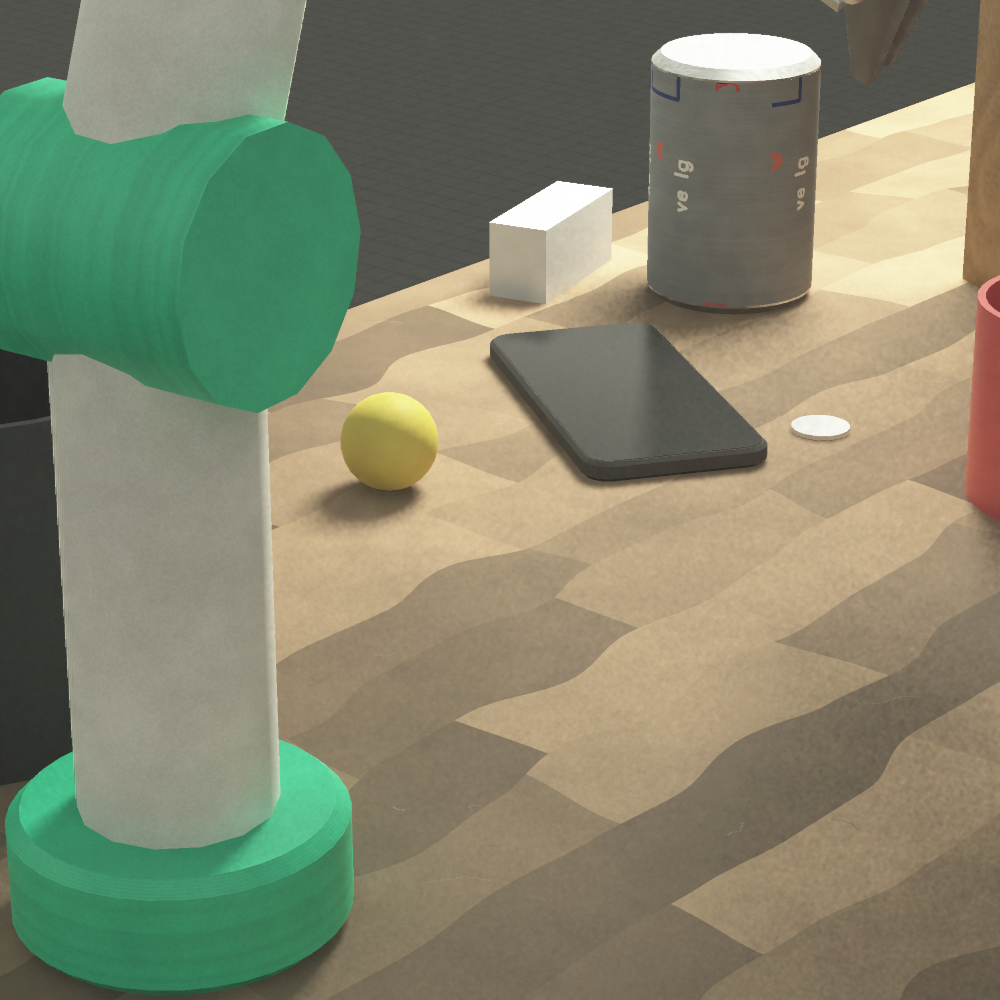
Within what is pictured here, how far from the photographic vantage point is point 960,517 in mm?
1044

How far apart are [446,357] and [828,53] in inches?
176.53

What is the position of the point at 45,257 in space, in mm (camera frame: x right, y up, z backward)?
(-110, 58, -686)

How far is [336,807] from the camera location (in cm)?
77.1

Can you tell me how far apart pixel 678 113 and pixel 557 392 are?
0.16 m

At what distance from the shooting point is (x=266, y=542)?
2.430 ft

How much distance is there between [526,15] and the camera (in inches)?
230.83

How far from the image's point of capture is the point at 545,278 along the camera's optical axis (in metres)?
1.26

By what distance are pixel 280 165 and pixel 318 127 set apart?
14.504 ft

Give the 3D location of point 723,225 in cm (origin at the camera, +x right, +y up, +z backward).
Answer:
(9.7, 11.9, -123.5)

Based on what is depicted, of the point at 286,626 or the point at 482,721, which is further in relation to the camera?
the point at 286,626

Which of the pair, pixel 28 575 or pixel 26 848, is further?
pixel 28 575

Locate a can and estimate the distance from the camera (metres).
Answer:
(732, 172), 1.226 metres

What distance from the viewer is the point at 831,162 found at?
147.8cm

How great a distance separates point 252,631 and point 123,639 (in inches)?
1.34

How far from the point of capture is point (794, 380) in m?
1.18

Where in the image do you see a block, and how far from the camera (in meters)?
(550, 242), 1.261 meters

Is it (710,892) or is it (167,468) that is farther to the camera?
(710,892)

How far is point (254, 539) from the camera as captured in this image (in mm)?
731
